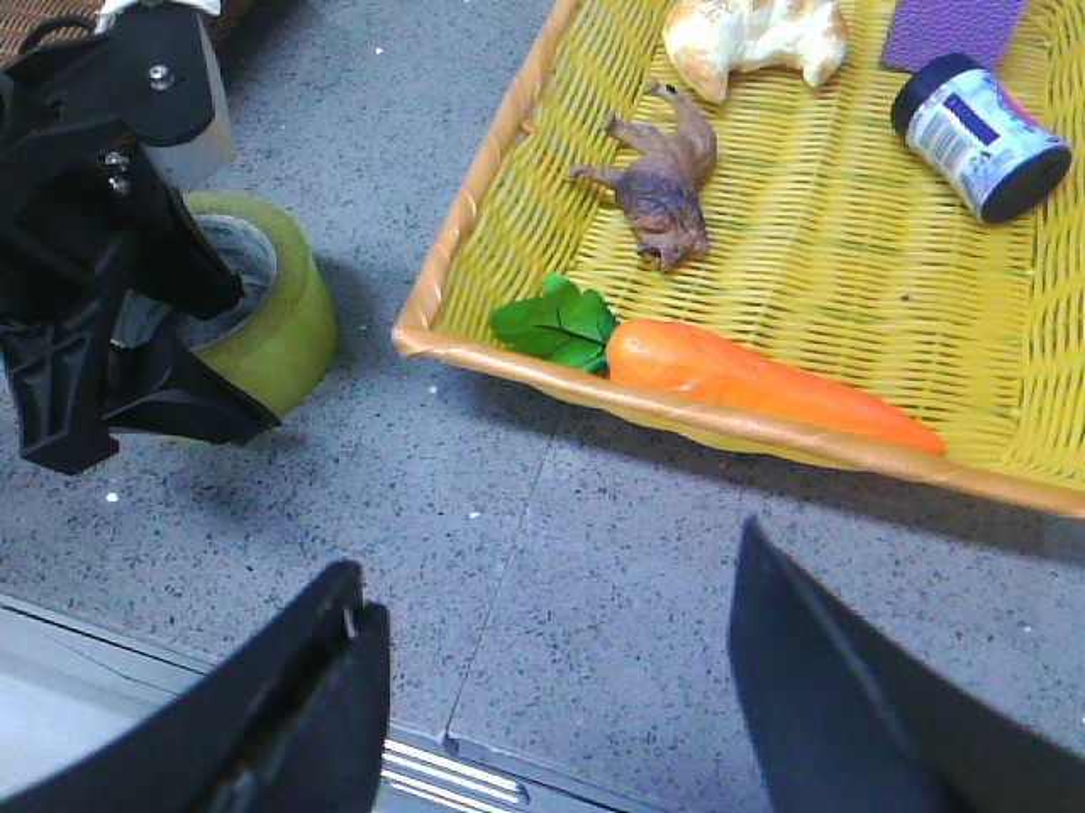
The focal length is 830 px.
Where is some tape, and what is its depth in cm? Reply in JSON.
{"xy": [273, 346], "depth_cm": 35.6}
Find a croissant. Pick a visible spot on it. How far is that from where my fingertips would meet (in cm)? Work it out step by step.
Where the fingertips would meet: at (559, 615), depth: about 11.7 cm
Croissant: at (714, 38), depth: about 44.6 cm
Forward = object depth - fingertip depth = 44.6 - 11.7 = 32.9 cm
Right of the fingertips: about 9.1 cm
Down from the fingertips: about -21.7 cm
Straight-line distance = sqrt(forward^2 + right^2 + down^2) = sqrt(32.9^2 + 9.1^2 + (-21.7)^2) = 40.4 cm
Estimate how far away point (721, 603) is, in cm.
33.0
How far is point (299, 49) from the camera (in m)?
0.53
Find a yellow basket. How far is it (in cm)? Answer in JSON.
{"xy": [853, 270], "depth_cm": 40.5}
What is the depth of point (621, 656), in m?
0.32
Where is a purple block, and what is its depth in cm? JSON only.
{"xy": [928, 29], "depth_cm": 44.9}
